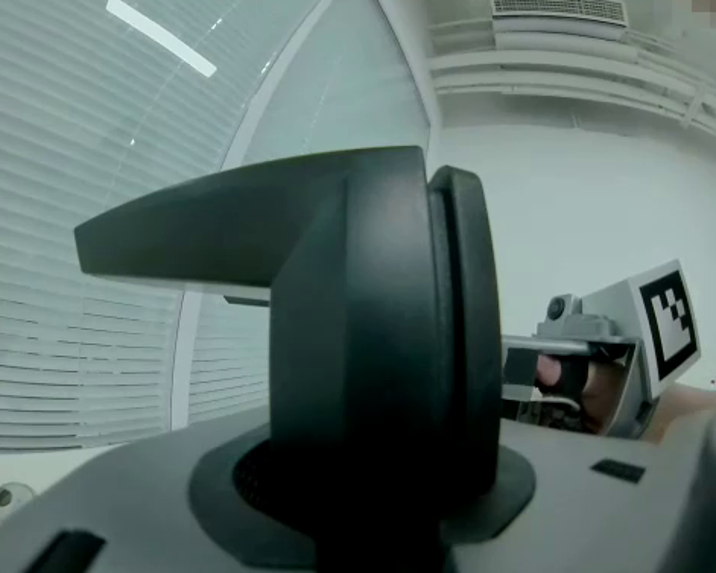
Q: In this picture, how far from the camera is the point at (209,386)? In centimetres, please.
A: 38.7 centimetres
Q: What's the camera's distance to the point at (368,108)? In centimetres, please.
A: 72.2 centimetres
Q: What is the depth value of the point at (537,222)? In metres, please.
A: 1.198 metres
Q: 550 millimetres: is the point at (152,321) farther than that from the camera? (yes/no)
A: No
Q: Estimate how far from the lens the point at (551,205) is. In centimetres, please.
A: 117.9 centimetres
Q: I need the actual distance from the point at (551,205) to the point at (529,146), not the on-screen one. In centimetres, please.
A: 53.5 centimetres
